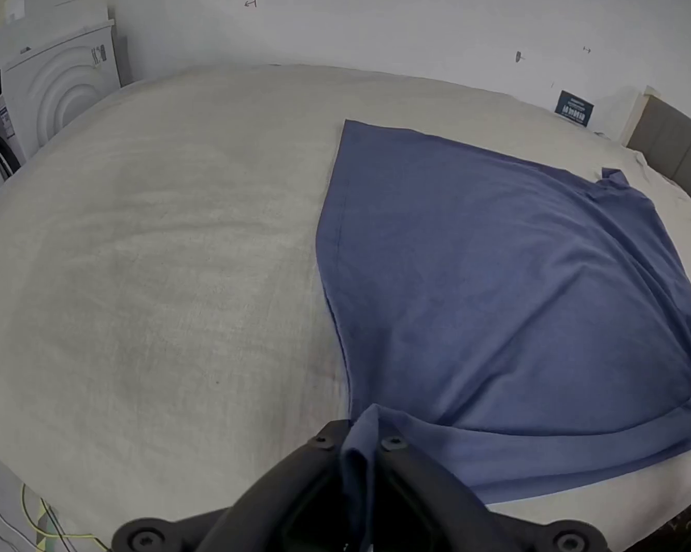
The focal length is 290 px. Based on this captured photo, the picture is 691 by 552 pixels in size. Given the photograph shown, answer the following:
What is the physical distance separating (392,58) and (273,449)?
1154 mm

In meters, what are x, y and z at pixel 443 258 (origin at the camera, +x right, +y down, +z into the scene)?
(0.084, -0.016, 0.241)

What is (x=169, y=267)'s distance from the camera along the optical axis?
217mm

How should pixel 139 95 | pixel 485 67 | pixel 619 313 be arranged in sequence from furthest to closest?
pixel 485 67
pixel 139 95
pixel 619 313

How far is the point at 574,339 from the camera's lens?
194 millimetres

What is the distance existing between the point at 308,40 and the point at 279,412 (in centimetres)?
116.3

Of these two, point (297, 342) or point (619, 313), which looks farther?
point (619, 313)

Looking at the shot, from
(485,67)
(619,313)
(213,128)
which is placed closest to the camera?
(619,313)

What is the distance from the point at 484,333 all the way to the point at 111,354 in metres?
0.27

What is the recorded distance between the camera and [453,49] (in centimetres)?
80.0

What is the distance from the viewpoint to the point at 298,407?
6.21 inches

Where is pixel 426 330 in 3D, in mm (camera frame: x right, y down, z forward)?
(56, 37, 196)

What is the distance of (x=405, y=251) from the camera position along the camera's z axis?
0.24 meters

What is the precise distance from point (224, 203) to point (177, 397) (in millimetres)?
191

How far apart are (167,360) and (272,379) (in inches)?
2.95

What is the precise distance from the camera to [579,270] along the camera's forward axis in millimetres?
244

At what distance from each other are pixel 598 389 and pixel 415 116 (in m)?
0.50

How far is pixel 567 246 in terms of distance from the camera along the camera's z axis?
26.4cm

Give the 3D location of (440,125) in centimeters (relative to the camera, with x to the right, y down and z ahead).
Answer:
(16.3, -26.8, 45.7)

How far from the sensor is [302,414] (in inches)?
6.12

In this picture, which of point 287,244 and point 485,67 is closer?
point 287,244

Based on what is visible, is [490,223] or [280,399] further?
[490,223]

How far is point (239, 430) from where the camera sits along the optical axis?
0.15m
